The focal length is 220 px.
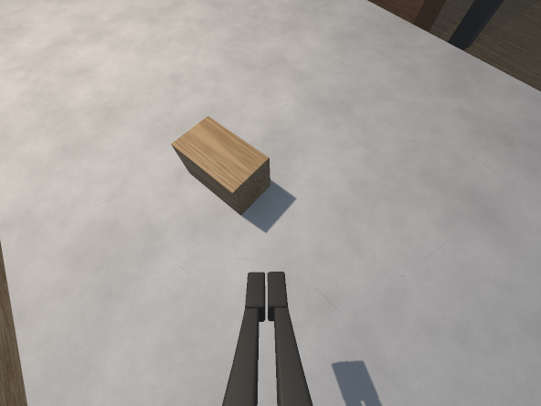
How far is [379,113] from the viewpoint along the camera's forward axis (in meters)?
0.258

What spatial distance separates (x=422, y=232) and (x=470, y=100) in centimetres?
20.0

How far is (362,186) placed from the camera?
21.7 centimetres

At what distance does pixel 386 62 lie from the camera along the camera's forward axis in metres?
0.298

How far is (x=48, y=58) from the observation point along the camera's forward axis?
320 mm

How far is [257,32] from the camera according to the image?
1.104 ft

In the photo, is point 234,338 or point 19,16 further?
point 19,16

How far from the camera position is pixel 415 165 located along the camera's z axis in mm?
226

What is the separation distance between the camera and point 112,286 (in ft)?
0.604

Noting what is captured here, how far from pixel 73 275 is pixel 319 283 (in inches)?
8.04

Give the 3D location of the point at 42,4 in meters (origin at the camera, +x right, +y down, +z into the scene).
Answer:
(-0.403, -0.354, 0.389)

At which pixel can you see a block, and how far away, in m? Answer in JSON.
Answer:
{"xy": [224, 164], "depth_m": 0.177}

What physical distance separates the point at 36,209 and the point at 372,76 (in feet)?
1.335

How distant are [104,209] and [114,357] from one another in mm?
125

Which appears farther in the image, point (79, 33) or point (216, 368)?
point (79, 33)

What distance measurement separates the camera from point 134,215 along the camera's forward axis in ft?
0.691

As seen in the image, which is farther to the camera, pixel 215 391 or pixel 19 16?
pixel 19 16

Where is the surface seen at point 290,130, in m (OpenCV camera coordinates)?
(0.023, -0.084, 0.250)
